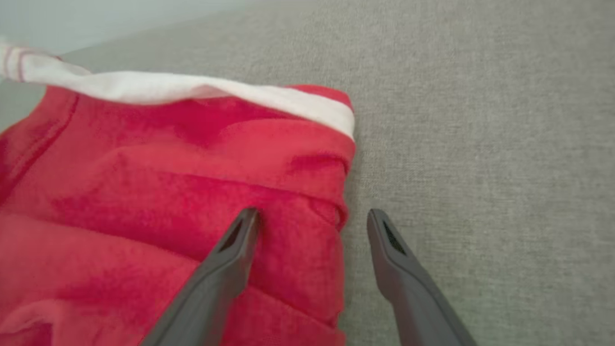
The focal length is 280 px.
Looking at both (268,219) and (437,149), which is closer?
(268,219)

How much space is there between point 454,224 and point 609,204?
0.192 feet

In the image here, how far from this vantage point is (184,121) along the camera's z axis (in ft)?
0.414

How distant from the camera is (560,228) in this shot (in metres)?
0.100

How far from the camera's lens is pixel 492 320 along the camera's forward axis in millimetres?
95

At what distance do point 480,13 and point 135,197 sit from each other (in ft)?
0.702

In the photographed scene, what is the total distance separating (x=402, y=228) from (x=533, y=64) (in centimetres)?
11.1

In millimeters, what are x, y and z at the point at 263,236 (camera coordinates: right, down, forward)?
(-16, 24, 103)

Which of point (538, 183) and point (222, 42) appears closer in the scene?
point (538, 183)

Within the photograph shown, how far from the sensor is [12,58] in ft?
0.342

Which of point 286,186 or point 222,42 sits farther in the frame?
point 222,42

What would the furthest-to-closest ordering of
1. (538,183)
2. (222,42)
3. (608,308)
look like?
1. (222,42)
2. (538,183)
3. (608,308)

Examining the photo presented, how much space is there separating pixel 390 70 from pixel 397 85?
1.3cm

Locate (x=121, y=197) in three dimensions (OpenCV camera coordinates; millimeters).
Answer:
(-80, 11, 120)

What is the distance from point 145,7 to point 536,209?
0.692m

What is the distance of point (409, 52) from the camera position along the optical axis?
0.535ft

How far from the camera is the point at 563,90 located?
124 mm

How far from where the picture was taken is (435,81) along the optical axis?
14.8cm

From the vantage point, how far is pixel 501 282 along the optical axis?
99 millimetres

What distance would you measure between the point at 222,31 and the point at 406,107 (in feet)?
0.604

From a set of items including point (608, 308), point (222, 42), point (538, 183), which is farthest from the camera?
point (222, 42)

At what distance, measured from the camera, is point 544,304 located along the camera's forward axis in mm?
92

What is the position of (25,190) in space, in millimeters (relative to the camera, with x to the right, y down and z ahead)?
(-135, 8, 130)
